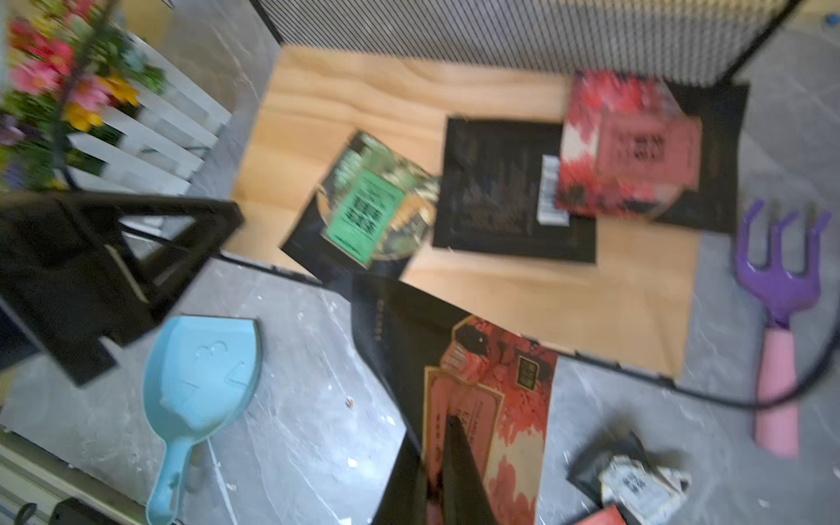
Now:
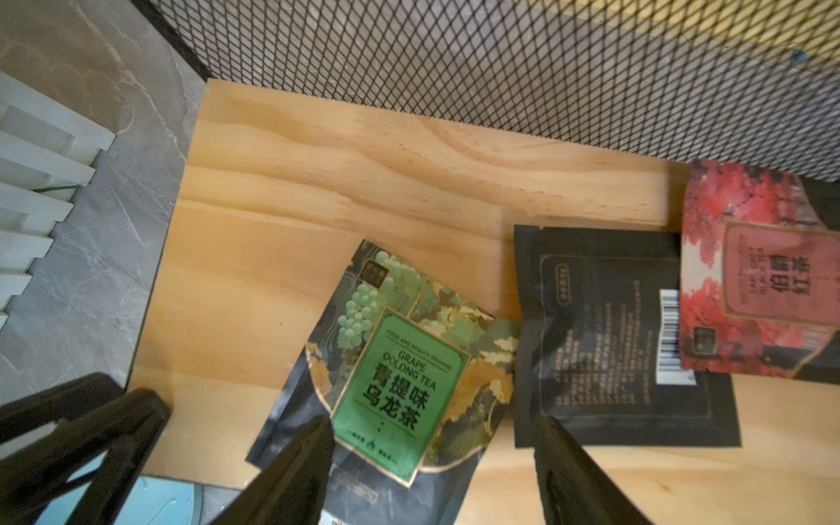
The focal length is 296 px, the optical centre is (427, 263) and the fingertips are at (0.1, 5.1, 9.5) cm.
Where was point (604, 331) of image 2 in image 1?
[498, 181]
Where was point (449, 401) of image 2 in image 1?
[393, 217]
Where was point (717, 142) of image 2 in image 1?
[609, 60]
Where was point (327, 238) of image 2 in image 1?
[338, 129]
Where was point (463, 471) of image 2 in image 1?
[401, 265]
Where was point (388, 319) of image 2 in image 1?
[364, 172]
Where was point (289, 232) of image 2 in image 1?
[318, 127]
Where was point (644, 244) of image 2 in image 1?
[537, 128]
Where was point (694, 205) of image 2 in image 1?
[576, 100]
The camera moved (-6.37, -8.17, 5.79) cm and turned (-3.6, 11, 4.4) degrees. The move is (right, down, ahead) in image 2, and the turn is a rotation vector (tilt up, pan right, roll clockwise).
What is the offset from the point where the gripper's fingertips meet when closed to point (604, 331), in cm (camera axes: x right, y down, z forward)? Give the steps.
Same point in image 1: (498, 181)
Lens distortion: small
With the camera's turn undone = (498, 181) rotated by (3.6, -11, -4.4) degrees = (434, 160)
Parallax in y = 160 − 331 = -171 px
Pixels from centre = 160 − 263 = -103 px
Depth = (focal length × move down − pixels from centre × move ahead) ÷ parallax = (296 × (-8.17) − (-103) × 5.79) ÷ (-171) = (-2418.32 − (-596.37)) ÷ (-171) = -1821.95 ÷ (-171) = 10.7 cm
Right of the camera = (x − centre x) × depth ÷ focal length = (604 − 427) × 10.7 ÷ 296 = 6.4 cm
Down from the camera = (y − centre y) × depth ÷ focal length = (331 − 263) × 10.7 ÷ 296 = 2.5 cm
From the fingertips = (right, down, depth) − fingertips = (6.4, 2.5, 10.7) − (0.1, 5.1, 9.5) = (6.3, -2.6, 1.2) cm
Between the fingers? no
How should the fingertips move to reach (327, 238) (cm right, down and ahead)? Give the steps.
Same point in image 1: (338, 129)
Lens distortion: small, but non-square pixels can throw off triangulation
Depth ≈ 12.5 cm
Right of the camera = (x − centre x) × depth ÷ focal length = (327 − 427) × 12.5 ÷ 296 = -4.2 cm
Down from the camera = (y − centre y) × depth ÷ focal length = (238 − 263) × 12.5 ÷ 296 = -1.1 cm
From the fingertips = (right, down, depth) − fingertips = (-4.2, -1.1, 12.5) − (0.1, 5.1, 9.5) = (-4.3, -6.2, 3.0) cm
Between the fingers? no
